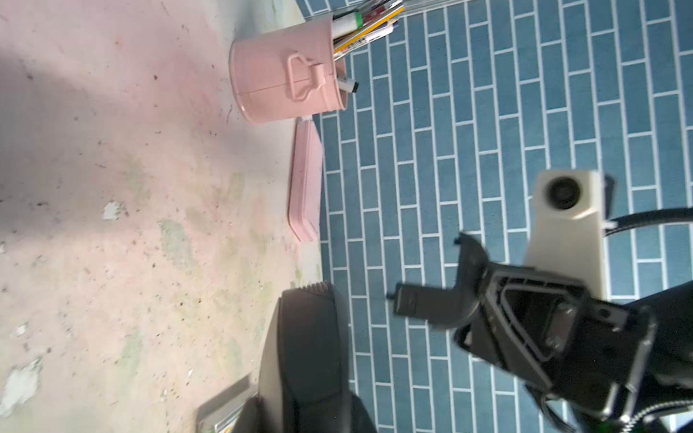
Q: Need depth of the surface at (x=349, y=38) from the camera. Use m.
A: 0.33 m.
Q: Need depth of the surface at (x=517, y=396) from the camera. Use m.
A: 0.70 m.
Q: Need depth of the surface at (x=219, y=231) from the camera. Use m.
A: 0.30 m.
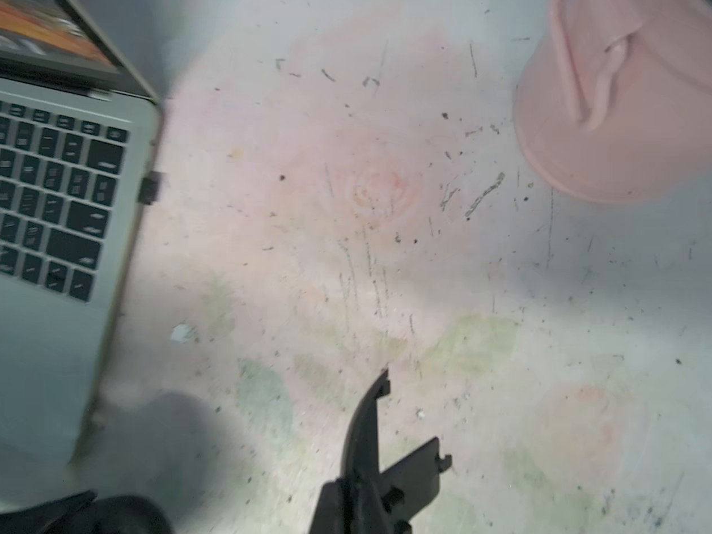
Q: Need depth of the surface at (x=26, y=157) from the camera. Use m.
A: 0.24 m.
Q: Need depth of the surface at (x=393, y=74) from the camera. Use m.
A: 0.22 m.
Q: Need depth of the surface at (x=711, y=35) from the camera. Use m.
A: 0.10 m.
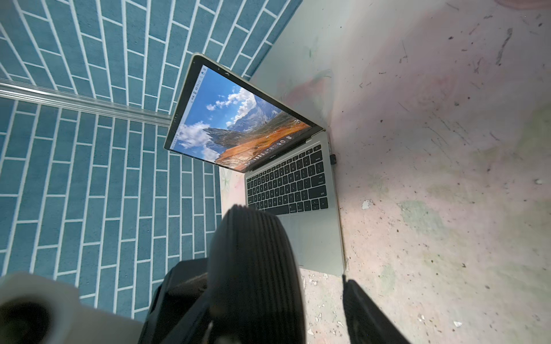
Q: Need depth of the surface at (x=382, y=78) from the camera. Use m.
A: 0.26 m.
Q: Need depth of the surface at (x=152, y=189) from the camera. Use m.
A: 0.65 m.
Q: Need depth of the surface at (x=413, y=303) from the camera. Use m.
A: 0.22 m.
